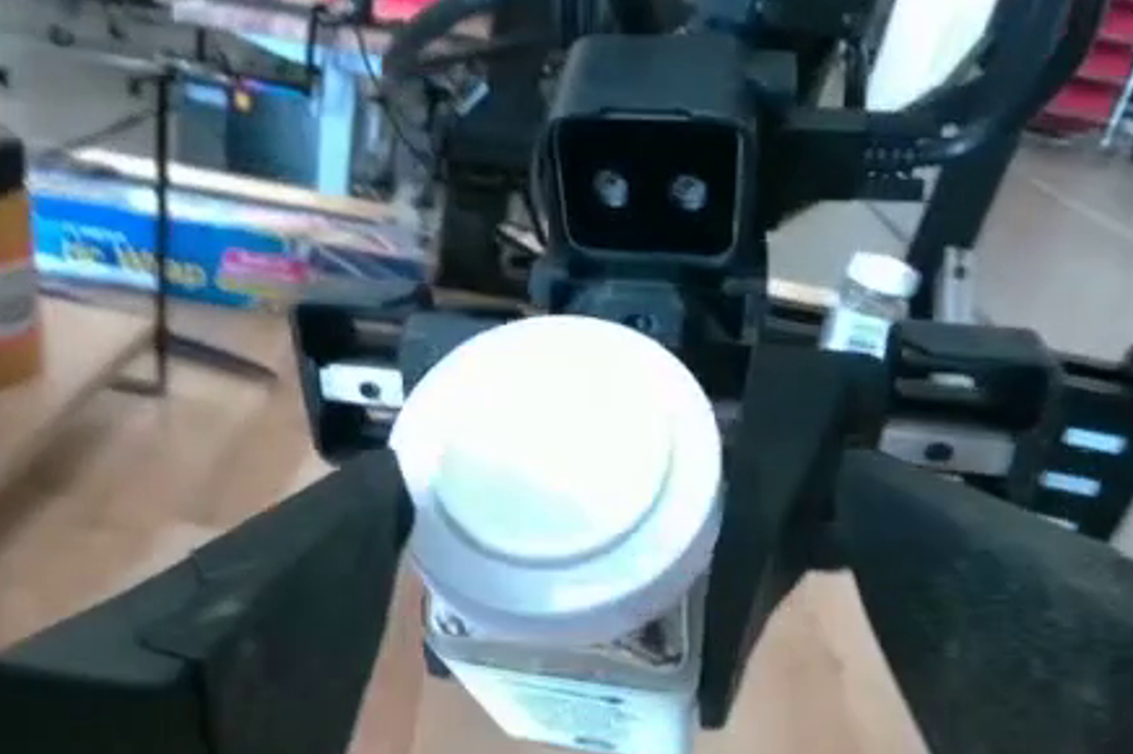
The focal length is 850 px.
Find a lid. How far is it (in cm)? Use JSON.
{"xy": [554, 440], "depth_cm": 10.5}
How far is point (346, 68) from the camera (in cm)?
208.3
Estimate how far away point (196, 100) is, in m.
2.430
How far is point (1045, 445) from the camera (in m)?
0.186
